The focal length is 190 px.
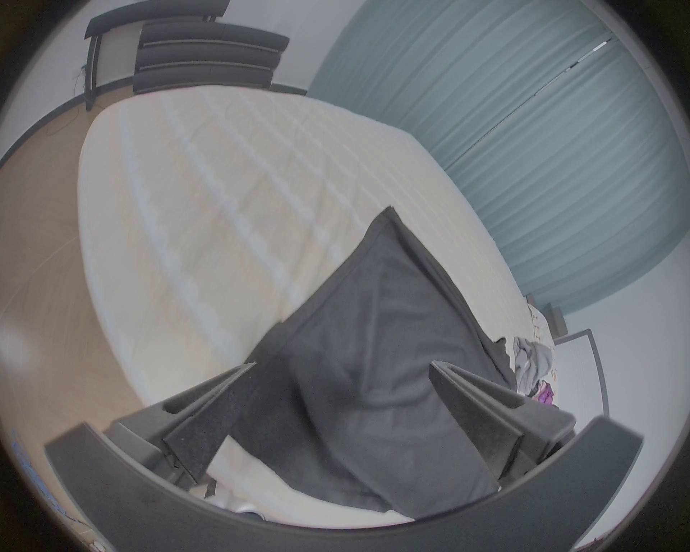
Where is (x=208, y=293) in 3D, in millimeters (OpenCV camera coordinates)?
(-113, 14, 133)

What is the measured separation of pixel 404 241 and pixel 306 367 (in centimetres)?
24.0

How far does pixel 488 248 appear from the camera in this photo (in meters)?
0.774

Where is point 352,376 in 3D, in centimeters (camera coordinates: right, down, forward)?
(0.7, 9.3, 16.1)

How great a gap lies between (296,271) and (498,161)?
1.608 meters

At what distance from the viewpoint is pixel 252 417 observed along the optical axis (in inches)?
4.19

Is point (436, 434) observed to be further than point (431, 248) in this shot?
No

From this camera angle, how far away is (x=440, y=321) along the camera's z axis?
0.276 metres

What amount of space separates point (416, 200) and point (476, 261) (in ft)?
1.000

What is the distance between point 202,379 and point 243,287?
0.083 metres

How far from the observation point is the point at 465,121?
0.947 m

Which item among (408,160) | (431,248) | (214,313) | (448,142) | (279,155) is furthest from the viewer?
(448,142)

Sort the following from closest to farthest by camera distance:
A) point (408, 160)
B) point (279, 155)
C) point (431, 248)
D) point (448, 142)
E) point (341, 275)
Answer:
point (341, 275) < point (279, 155) < point (431, 248) < point (408, 160) < point (448, 142)

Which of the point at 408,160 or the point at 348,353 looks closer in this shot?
the point at 348,353

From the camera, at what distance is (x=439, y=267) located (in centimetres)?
31.4

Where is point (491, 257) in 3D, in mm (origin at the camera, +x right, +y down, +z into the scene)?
(681, -89, 728)

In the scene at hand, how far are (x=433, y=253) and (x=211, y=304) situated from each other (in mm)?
380

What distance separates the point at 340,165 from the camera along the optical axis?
0.317m

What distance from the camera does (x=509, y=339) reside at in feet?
1.593

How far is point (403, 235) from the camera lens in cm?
29.3

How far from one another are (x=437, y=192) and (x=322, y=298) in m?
0.655

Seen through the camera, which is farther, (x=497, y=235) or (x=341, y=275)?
(x=497, y=235)

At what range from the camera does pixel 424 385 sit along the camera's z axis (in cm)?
20.5
